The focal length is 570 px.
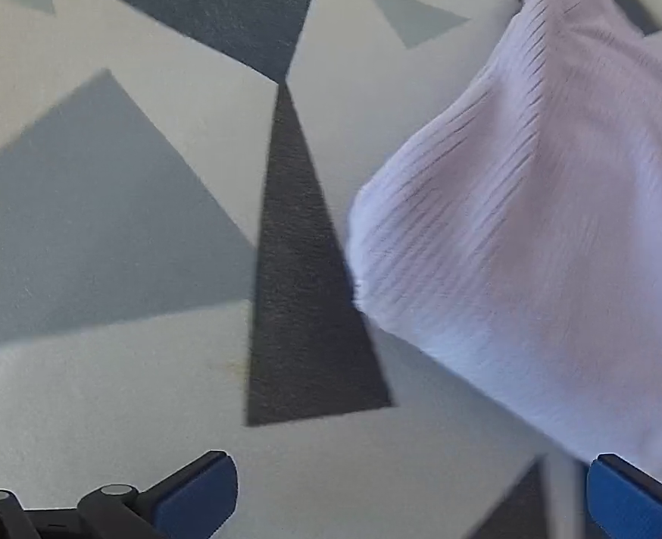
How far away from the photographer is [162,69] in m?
0.199

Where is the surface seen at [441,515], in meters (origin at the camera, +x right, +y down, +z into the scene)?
(0.038, 0.088, 0.187)

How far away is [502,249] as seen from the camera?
17.5 centimetres

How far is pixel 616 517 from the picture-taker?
10.9cm

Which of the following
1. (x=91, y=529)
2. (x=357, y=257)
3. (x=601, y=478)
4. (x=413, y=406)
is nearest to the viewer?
(x=91, y=529)

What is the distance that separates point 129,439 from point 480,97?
16.9cm

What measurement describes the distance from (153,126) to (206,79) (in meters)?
0.030

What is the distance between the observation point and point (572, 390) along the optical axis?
180mm

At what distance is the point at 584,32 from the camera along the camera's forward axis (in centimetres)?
26.9

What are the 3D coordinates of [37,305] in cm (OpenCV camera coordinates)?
(-8.9, 0.9, 15.4)

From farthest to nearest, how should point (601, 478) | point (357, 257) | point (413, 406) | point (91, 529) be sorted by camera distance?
point (413, 406) → point (357, 257) → point (601, 478) → point (91, 529)

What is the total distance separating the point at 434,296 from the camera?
16.8cm

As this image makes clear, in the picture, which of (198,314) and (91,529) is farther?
(198,314)

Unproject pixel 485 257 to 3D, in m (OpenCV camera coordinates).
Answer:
(0.048, -0.004, 0.171)

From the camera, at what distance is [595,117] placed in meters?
0.236

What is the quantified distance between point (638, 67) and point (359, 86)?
0.167m

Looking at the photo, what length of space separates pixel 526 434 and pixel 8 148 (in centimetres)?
22.2

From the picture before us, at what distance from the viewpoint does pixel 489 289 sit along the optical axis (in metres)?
0.169

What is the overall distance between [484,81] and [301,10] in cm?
8.8

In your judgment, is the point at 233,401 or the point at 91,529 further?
the point at 233,401

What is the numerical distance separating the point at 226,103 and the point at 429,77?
101 millimetres

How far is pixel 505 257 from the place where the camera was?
0.574 feet
